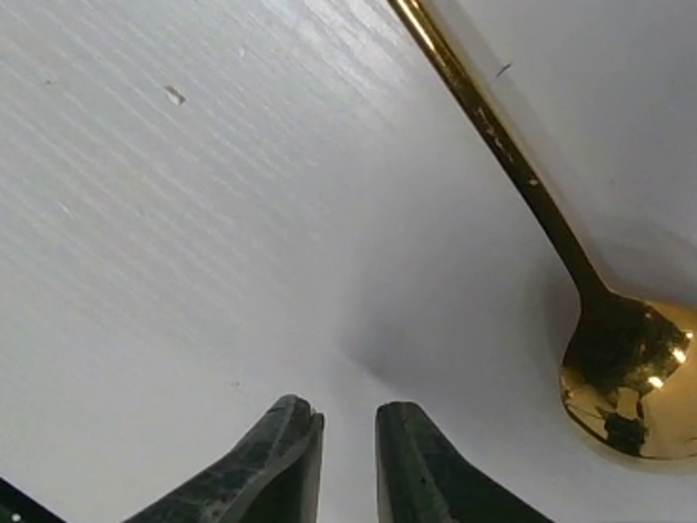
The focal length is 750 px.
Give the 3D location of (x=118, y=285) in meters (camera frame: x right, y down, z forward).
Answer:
(-0.054, 0.006, 0.175)

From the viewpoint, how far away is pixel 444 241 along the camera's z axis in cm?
14.7

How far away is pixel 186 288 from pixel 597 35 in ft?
0.330

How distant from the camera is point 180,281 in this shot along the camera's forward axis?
17.0cm

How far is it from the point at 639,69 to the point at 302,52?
0.058m

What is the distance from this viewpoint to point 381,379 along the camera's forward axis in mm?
168

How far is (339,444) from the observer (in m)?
0.181

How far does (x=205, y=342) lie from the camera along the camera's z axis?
0.578ft

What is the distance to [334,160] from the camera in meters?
0.146

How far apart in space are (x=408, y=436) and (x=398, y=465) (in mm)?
12

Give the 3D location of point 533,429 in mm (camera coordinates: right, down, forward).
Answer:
(41, 37, 163)

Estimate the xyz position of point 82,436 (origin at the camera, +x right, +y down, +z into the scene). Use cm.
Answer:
(-7.4, 4.9, 20.4)

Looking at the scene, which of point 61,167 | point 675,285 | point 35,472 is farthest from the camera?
point 35,472

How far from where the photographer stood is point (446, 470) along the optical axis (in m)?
0.097

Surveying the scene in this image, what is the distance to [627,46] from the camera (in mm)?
121

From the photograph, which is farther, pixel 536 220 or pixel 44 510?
pixel 44 510

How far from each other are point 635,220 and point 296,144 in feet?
0.213

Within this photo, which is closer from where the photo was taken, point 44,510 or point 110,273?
point 110,273

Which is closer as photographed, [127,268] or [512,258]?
[512,258]

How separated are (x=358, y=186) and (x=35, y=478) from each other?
14.5 centimetres

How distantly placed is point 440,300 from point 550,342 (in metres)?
0.024

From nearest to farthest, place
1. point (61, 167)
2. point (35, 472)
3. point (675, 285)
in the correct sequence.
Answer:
point (675, 285) < point (61, 167) < point (35, 472)

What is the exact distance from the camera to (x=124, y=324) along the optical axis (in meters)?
0.180
